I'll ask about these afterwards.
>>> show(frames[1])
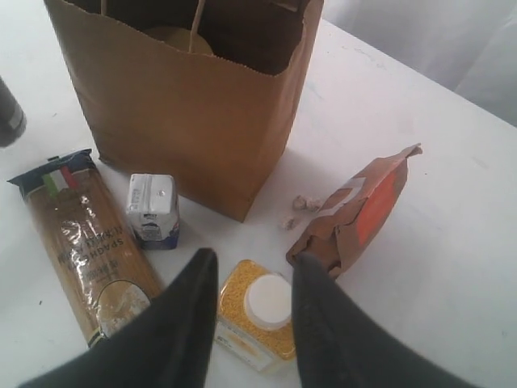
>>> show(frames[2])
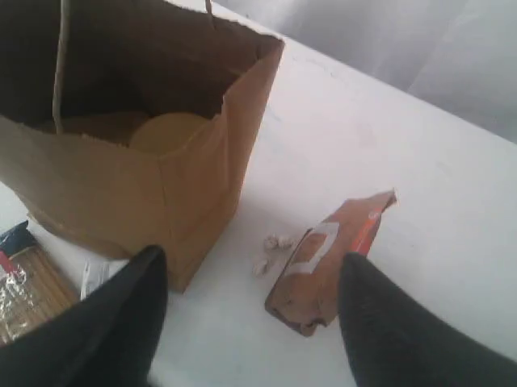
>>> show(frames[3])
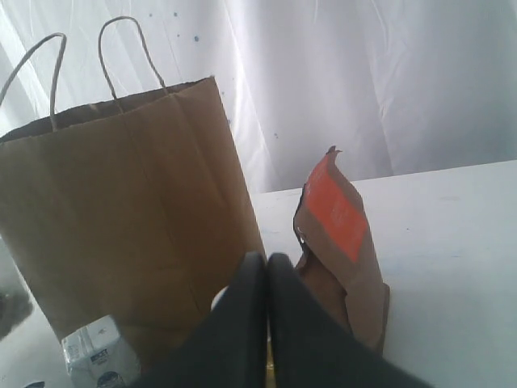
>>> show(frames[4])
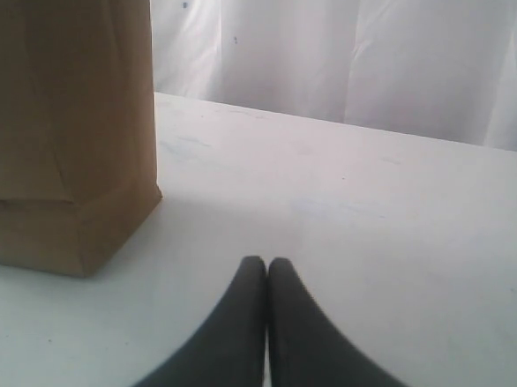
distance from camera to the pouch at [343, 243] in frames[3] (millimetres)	347
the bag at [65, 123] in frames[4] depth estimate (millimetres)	309
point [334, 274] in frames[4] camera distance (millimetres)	400
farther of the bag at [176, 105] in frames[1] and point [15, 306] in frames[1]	point [15, 306] in frames[1]
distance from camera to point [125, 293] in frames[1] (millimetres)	402
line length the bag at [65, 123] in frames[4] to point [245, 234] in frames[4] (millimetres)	205
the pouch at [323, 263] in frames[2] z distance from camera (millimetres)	364
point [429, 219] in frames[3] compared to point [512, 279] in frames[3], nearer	point [512, 279] in frames[3]
